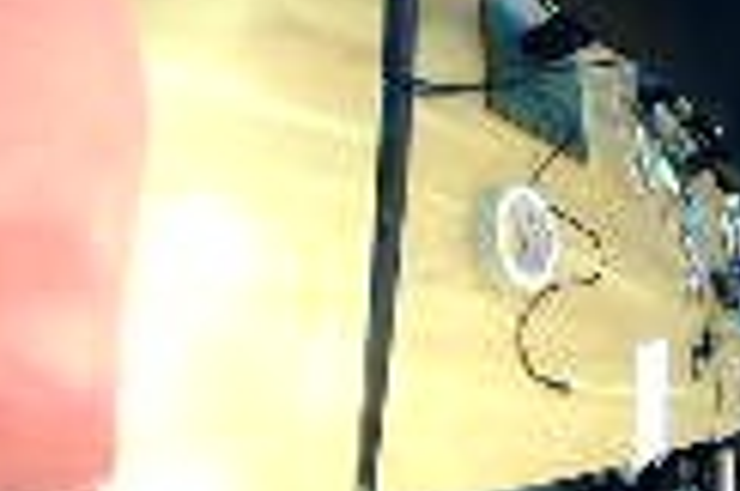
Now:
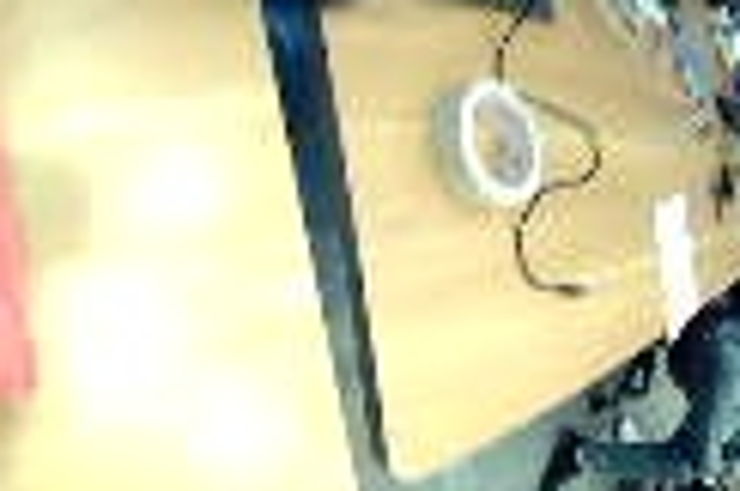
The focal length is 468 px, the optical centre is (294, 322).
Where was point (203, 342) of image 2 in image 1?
[271, 290]
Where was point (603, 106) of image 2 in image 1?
[614, 237]
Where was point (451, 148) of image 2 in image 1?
[485, 230]
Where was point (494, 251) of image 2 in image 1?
[500, 327]
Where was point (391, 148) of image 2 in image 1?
[437, 215]
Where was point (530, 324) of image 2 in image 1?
[518, 404]
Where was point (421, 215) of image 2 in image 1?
[449, 276]
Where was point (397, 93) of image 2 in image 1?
[451, 175]
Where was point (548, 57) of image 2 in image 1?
[577, 185]
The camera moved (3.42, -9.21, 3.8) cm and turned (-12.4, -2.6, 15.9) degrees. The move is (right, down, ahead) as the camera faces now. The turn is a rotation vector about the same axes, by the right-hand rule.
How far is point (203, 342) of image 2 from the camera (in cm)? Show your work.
In image 1: (271, 290)
Lens distortion: small
Without the rotation = (271, 290) rotated by (12.4, 2.6, -15.9) degrees = (269, 191)
Disparity in y = 191 - 342 = -151 px
Pixels from centre = 191 - 322 = -131 px
Depth = (focal length × move down - pixels from centre × move ahead) / disparity = (468 × (-9.21) - (-131) × 3.8) / (-151) = (-4310.28 - (-497.8)) / (-151) = -3812.48 / (-151) = 25.2 cm
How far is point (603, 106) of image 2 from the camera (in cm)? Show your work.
In image 1: (614, 237)
Lens distortion: too large to triangulate
Estimated depth ≈ 51.0 cm
